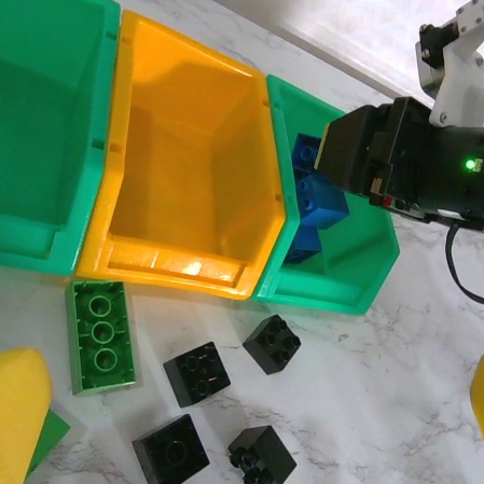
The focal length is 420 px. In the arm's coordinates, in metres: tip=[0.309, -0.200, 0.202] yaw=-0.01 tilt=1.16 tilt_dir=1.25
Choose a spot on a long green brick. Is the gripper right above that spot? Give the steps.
Long green brick: at (100, 336)
Where the gripper would land: (60, 441)
Gap right in the image: about 0.006 m
Gap up in the image: about 0.057 m
Image right, in the arm's axes = (cos(yaw), sin(yaw)) = (cos(-0.01), sin(-0.01)) = (1.000, -0.010)
Image up, in the arm's axes = (-sin(yaw), cos(yaw)) = (0.010, 1.000)
Move = gap right * image right + gap up * image up = 0.006 * (1.000, -0.010) + 0.057 * (0.010, 1.000) = (0.007, 0.057) m
New position = tip + move = (0.309, -0.200) + (0.007, 0.057) = (0.316, -0.143) m
Distance to move = sqrt(0.007^2 + 0.057^2) = 0.057 m
Lined up (within 0.02 m)? 0.057 >= 0.02, so no
